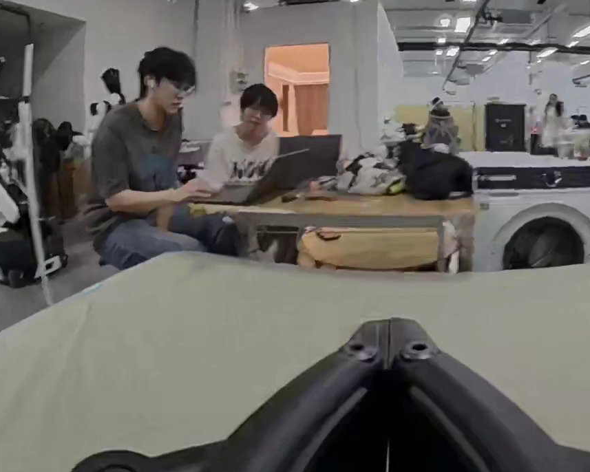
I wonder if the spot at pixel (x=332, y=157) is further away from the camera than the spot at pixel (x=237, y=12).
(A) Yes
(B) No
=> (B) No
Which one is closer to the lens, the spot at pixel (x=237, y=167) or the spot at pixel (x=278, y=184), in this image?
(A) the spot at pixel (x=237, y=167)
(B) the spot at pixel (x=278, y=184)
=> (B) the spot at pixel (x=278, y=184)
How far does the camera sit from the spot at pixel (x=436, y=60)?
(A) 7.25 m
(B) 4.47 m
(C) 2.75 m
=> (A) 7.25 m
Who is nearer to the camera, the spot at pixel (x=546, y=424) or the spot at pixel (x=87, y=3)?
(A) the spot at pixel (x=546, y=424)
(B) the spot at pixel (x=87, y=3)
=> (A) the spot at pixel (x=546, y=424)
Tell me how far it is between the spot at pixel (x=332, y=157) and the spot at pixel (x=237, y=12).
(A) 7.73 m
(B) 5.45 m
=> (B) 5.45 m
